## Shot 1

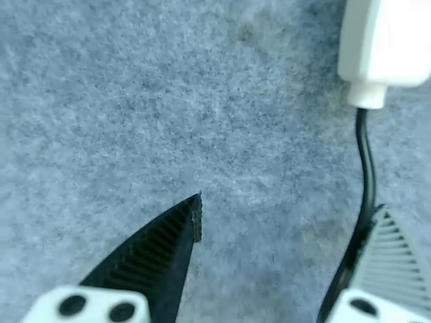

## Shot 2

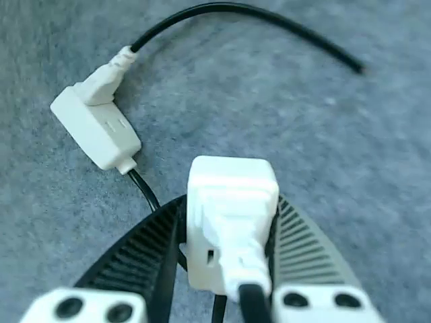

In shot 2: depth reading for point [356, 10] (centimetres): 13.8
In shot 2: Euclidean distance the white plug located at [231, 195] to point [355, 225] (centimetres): 9.5
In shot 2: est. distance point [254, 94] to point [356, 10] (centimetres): 6.0
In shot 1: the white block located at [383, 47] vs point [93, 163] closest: white block located at [383, 47]
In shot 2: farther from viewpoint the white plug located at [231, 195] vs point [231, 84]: point [231, 84]
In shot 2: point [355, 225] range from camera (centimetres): 16.7
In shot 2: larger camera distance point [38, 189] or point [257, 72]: point [38, 189]
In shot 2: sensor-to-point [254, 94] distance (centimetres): 16.5
